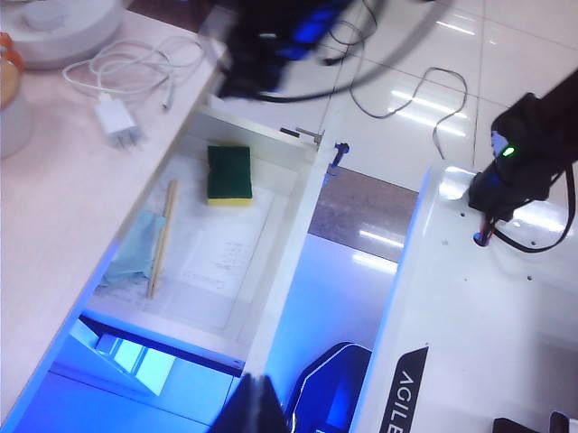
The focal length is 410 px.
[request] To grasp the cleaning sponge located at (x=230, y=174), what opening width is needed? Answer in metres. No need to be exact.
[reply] 0.07 metres or so.
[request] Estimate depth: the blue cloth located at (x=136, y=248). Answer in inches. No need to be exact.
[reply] 23 inches or so.
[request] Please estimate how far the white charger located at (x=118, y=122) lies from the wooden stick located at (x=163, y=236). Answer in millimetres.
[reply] approx 199 millimetres
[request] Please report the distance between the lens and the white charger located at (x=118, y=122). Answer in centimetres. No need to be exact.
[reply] Approximately 48 centimetres.
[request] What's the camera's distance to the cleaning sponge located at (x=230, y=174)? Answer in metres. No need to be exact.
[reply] I'd estimate 0.67 metres.
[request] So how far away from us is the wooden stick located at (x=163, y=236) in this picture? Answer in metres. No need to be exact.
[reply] Its depth is about 0.62 metres.
